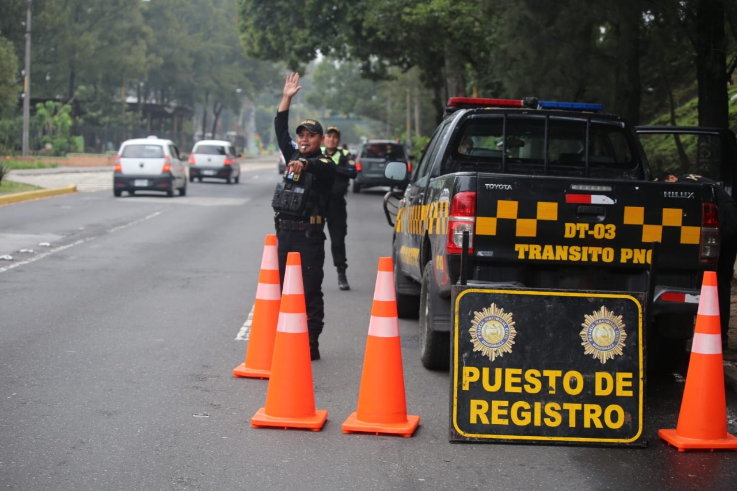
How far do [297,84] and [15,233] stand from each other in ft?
59.7

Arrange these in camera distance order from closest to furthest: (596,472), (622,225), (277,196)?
(596,472) < (622,225) < (277,196)

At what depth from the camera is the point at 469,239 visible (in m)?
13.3

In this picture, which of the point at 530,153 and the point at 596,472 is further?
the point at 530,153

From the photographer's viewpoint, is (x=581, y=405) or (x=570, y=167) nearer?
(x=581, y=405)

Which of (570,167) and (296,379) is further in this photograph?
(570,167)

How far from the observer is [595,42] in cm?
3237

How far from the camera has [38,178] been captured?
2963 inches

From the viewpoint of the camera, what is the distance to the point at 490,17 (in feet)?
161

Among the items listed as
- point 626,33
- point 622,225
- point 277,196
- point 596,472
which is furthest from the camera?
point 626,33

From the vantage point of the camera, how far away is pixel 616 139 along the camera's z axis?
17.1 m

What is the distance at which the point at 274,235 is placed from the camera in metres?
14.8

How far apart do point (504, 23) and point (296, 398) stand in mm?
22583

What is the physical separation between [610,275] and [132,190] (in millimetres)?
44533

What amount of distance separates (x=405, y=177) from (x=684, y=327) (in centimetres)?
523

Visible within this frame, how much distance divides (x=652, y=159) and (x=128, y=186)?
20.3 metres

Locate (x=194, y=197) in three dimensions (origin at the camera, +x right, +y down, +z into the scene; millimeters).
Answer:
(-5008, -1379, 60594)

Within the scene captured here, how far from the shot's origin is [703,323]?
11633 mm

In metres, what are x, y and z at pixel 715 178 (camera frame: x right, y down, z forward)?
(3.08, -0.59, 18.64)

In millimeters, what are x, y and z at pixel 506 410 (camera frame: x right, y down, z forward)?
(757, 904, 11523)

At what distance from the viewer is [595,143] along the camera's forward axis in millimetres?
18078

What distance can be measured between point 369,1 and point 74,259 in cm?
3864

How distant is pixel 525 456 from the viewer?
11203mm
